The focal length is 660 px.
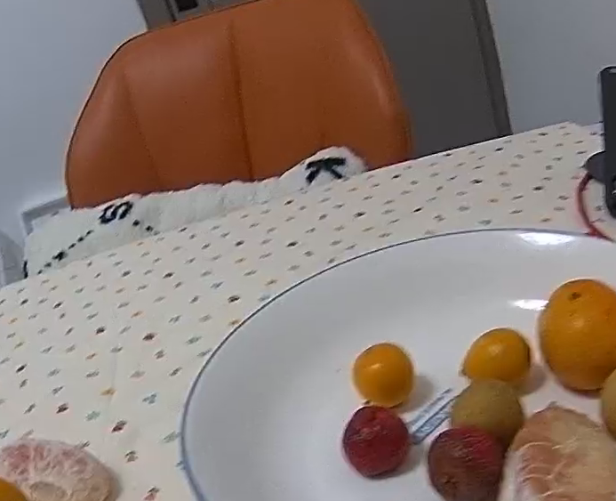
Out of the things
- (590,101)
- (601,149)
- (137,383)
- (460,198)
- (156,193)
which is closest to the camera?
(137,383)

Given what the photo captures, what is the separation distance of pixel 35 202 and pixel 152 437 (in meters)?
1.57

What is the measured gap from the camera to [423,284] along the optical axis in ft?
0.98

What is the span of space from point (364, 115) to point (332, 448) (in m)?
0.52

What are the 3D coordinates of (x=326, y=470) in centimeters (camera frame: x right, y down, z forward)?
(0.8, 7.9, 23.3)

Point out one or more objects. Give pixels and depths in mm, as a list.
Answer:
- white plate (255, 343): 272 mm

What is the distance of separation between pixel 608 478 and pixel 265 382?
139 mm

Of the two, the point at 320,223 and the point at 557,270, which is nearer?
the point at 557,270

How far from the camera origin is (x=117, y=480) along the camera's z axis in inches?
10.23

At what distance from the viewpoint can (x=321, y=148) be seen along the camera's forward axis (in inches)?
30.78

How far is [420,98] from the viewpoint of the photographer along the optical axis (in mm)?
1764

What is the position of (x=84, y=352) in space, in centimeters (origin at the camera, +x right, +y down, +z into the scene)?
(-13.1, 5.9, 37.4)

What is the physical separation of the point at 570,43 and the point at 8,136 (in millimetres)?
1394

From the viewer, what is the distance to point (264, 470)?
0.733ft

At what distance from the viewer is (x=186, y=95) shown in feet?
2.79

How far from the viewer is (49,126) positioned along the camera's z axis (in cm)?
163.3

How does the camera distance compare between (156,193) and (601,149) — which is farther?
(156,193)

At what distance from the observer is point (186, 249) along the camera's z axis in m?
0.49
